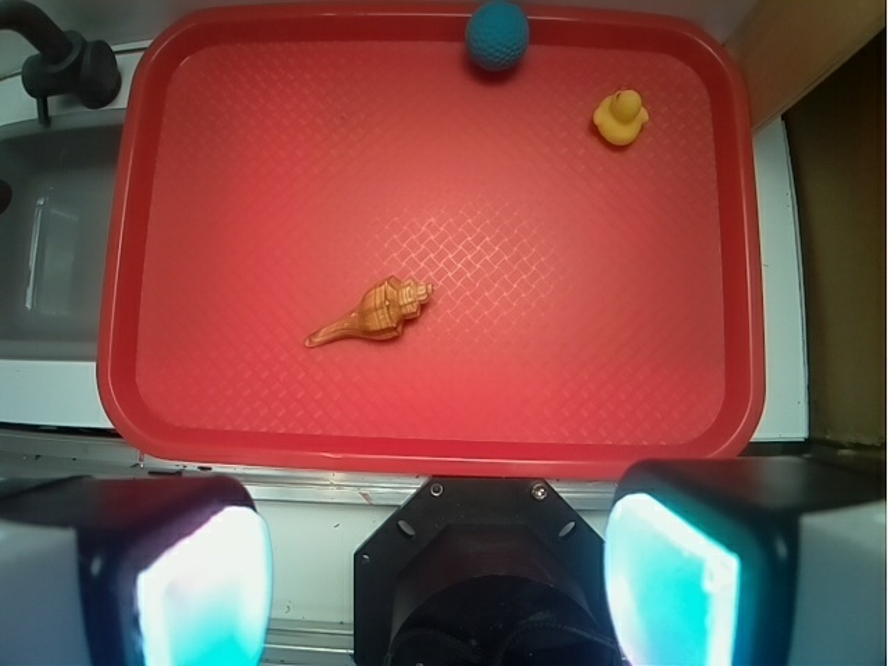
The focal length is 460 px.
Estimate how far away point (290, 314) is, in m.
0.300
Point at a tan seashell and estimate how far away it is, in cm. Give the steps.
Location: (372, 314)
Edges: (359, 303), (387, 338)
Span in pixels = √((387 - 359)² + (338 - 303)²) = 45 px
True span ≈ 2.7 cm
Distance = focal length · true span / span in pixels = 460 · 2.7 / 45 = 27.6 cm
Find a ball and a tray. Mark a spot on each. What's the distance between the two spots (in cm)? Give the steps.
Ball: pixel (496, 38), depth ≈ 28.4 cm
Tray: pixel (126, 278), depth ≈ 29.8 cm
Offset across the image ≈ 28.9 cm
Depth offset = 29.8 - 28.4 = 1.4 cm
Total distance = √(offset across the image² + depth offset²) = √(28.9² + 1.4²) = 28.9 cm
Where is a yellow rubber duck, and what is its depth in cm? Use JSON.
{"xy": [620, 120], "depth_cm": 29.4}
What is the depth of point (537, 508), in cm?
26.7
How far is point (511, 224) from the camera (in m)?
0.302
